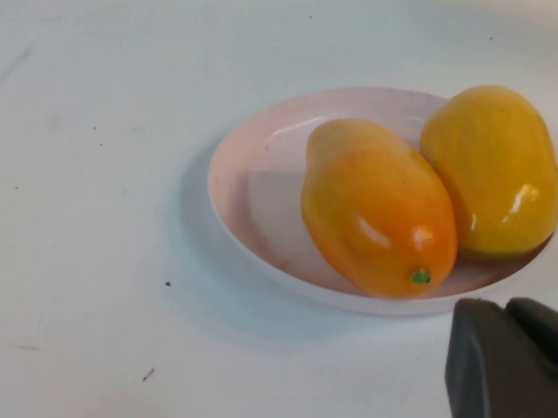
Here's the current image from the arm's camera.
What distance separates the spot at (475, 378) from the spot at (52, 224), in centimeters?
27.6
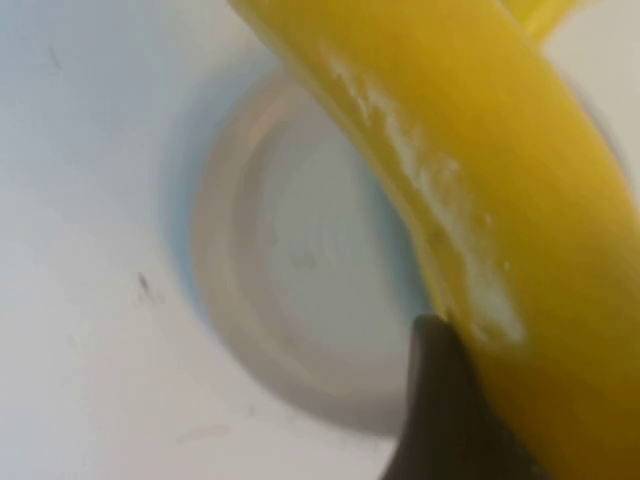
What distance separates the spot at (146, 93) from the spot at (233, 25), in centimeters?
5.4
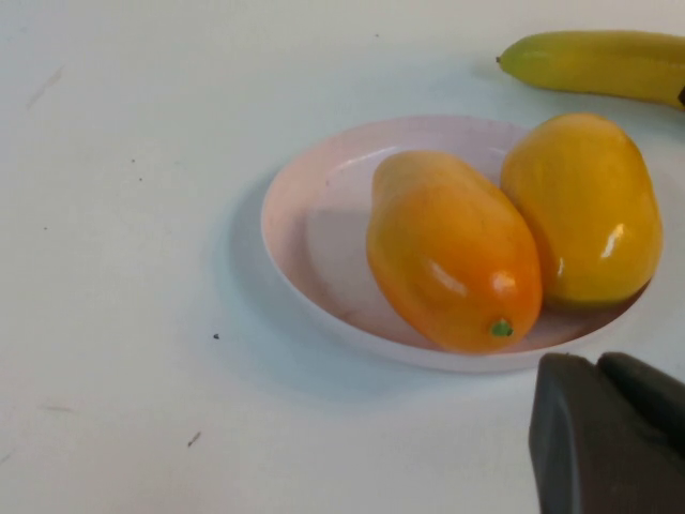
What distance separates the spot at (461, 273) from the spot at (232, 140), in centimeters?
21.8
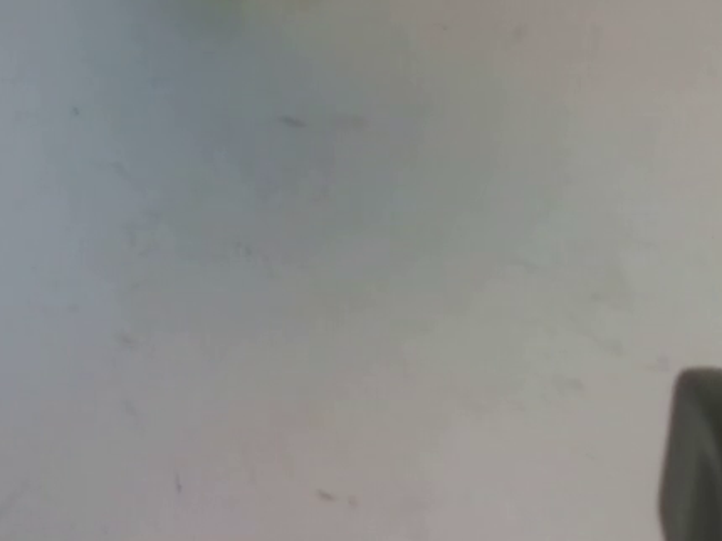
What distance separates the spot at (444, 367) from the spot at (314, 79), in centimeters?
9.3
